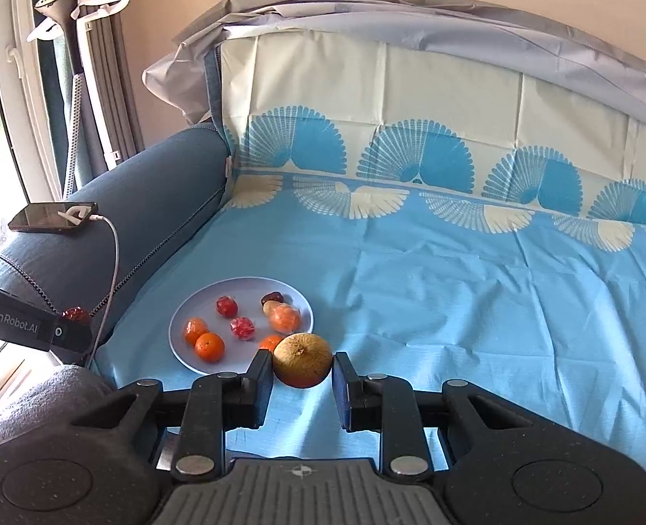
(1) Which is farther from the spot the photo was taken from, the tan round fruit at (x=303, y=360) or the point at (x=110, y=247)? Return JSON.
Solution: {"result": "point at (x=110, y=247)"}
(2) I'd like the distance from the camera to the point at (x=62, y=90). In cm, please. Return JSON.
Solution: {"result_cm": 76.9}
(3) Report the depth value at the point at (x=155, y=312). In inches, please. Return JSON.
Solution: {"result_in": 19.8}
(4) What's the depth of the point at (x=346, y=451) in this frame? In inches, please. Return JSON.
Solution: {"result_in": 13.5}
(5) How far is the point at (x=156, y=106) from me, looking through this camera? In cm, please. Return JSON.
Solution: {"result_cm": 107.5}
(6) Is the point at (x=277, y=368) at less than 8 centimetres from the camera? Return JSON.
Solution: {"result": false}
